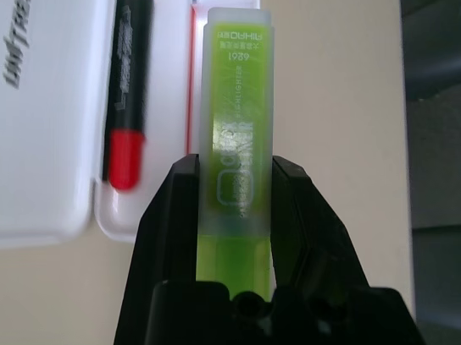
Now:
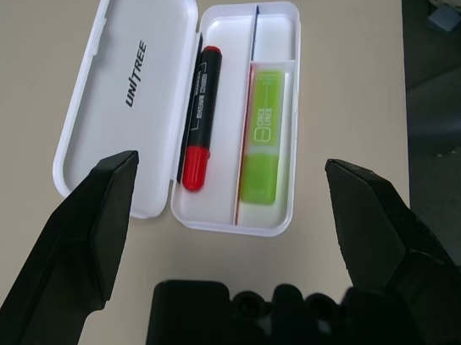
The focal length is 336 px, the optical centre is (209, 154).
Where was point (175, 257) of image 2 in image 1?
[111, 280]
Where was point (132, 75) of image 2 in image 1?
[10, 35]
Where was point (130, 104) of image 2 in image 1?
[13, 81]
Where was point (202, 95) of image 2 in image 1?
[127, 58]
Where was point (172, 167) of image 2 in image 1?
[93, 163]
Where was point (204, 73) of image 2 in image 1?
[128, 26]
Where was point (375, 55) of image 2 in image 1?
out of view
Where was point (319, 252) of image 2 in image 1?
hidden
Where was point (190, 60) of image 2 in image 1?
[107, 6]
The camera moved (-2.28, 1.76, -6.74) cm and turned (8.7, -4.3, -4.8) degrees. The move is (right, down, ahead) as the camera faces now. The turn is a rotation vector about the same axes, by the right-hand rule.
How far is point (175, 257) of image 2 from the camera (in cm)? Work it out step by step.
Match in image 1: (111, 280)
Lens distortion: small
With the camera's turn undone = (111, 280) rotated by (-8.7, 4.3, 4.8) degrees = (119, 330)
Shift in y = 330 - 257 = 73 px
Pixels from centre = 330 - 154 = 176 px
Depth = (focal length * move down - pixels from centre * move ahead) / shift = (336 * 1.76 - 176 * (-6.74)) / 73 = (591.36 - (-1186.24)) / 73 = 1777.6 / 73 = 24.4 cm
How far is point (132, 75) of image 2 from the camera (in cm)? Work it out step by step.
Match in image 1: (10, 35)
Lens distortion: small
With the camera's turn undone = (10, 35) rotated by (-8.7, 4.3, 4.8) degrees = (58, 80)
Shift in x = 58 - 132 = -74 px
Pixels from centre = 58 - 209 = -151 px
Depth = (focal length * move right - pixels from centre * move ahead) / shift = (336 * (-2.28) - (-151) * (-6.74)) / (-74) = (-766.08 - 1017.74) / (-74) = -1783.82 / (-74) = 24.1 cm
